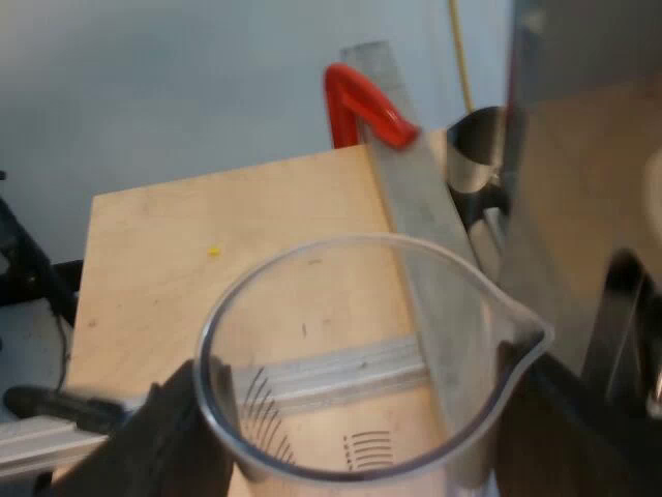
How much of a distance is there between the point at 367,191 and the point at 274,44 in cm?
57.5

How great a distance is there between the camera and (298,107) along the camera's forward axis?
3.834 ft

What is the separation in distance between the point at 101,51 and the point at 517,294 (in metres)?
0.88

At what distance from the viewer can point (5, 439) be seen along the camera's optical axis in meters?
0.44

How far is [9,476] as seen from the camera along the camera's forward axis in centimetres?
42.8

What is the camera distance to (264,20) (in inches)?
40.50

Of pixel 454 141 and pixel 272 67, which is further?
pixel 272 67

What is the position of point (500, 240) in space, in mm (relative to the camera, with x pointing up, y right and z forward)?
(17, 116, 454)

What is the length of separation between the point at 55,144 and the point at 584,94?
108.3 cm

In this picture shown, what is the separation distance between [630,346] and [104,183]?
1.12m

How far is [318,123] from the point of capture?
3.952ft

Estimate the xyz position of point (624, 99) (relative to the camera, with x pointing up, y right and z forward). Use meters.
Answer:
(0.062, 0.108, 0.240)

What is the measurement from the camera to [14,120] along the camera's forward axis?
1096mm

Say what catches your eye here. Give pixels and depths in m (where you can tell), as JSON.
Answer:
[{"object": "glass", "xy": [362, 352]}, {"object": "steel jug", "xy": [477, 149], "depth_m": 0.495}]

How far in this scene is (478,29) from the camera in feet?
3.54

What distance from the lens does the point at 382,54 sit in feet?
2.12

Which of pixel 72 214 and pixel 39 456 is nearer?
pixel 39 456
